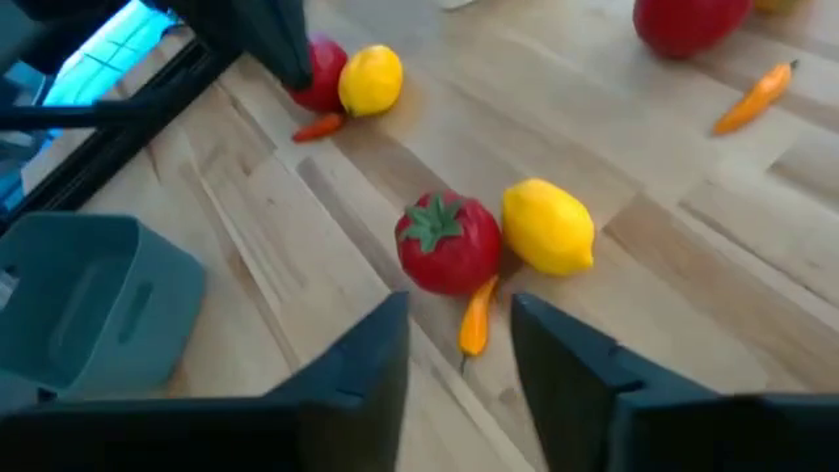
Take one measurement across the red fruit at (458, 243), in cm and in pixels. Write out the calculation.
Real size ≈ 6.3 cm
Edge pixels: (397, 243), (501, 243)
Size in pixels = 501 − 397 = 104 px
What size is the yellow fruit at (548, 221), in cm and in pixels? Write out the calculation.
Real size ≈ 5.5 cm
Edge pixels: (548, 182), (548, 273)
Size in pixels = 273 − 182 = 91 px
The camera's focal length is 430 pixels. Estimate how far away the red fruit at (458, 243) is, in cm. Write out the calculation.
Depth = focal length × real size ÷ size in pixels = 430 × 6.3 ÷ 104 = 26.0 cm
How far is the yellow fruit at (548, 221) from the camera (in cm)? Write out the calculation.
Depth = focal length × real size ÷ size in pixels = 430 × 5.5 ÷ 91 = 26.0 cm
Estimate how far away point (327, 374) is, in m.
0.063
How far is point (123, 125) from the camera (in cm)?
50.2
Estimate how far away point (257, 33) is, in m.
0.177
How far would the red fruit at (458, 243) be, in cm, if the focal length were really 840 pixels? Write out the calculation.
Depth = focal length × real size ÷ size in pixels = 840 × 6.3 ÷ 104 = 50.9 cm
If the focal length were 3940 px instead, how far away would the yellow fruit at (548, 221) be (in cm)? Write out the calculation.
Depth = focal length × real size ÷ size in pixels = 3940 × 5.5 ÷ 91 = 238.1 cm
